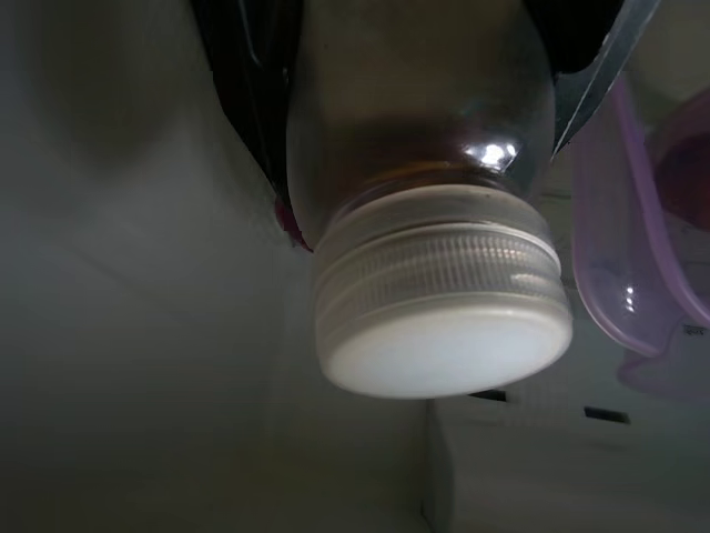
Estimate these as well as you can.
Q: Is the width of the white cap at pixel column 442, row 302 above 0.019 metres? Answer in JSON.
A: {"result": true}
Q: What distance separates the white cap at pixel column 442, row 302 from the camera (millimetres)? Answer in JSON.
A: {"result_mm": 57}
